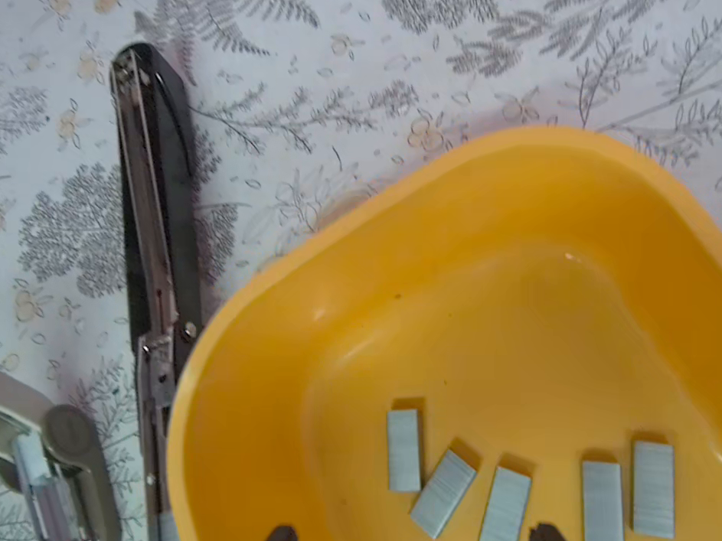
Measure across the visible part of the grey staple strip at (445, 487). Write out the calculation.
Physical size ≈ 2.6 cm
Edge pixels: (421, 527), (462, 460)
Size in the image = √((462 − 421)² + (527 − 460)²) = 79 px
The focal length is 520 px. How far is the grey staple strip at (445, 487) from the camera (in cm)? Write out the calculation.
Distance from the camera = focal length × physical size / size in the image = 520 × 2.6 / 79 = 17.1 cm
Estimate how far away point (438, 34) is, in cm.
24.4
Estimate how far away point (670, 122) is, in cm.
20.7
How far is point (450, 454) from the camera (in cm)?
18.6
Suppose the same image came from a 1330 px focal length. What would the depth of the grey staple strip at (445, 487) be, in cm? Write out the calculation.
Distance from the camera = focal length × physical size / size in the image = 1330 × 2.6 / 79 = 43.8 cm
